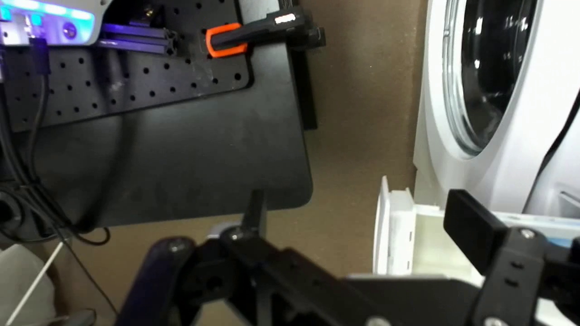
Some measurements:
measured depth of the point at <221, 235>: 0.114 m.
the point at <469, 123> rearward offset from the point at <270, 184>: 0.163 m.
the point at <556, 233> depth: 0.239 m.
